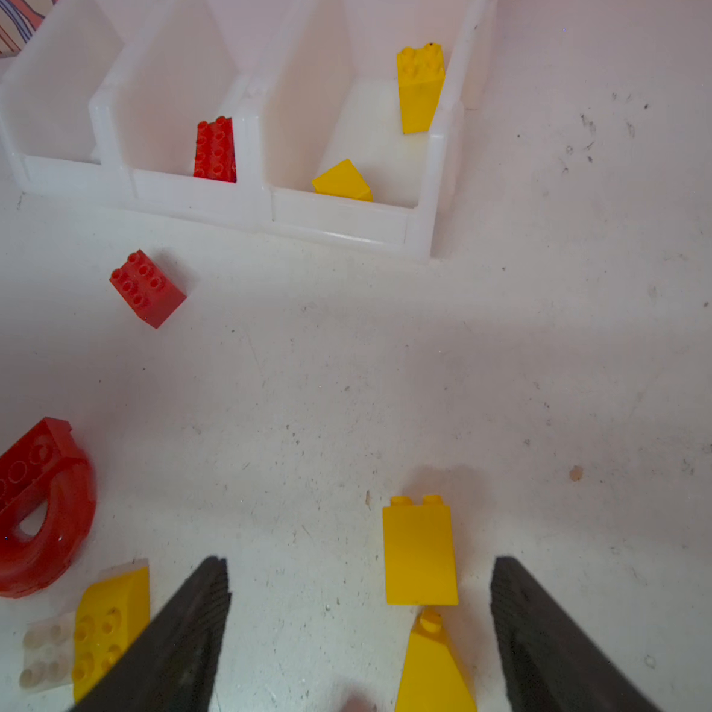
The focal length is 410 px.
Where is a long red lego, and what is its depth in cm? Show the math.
Pixel: (153, 296)
Edge pixels: (123, 265), (170, 314)
Apparent size = √((170 − 123)² + (314 − 265)²) = 68 px
Physical size ≈ 5.1 cm
Distance from the camera = focal length × physical size ÷ apparent size = 410 × 5.1 ÷ 68 = 30.8 cm
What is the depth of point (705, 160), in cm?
25.8
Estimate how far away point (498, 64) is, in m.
0.323
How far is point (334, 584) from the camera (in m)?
0.220
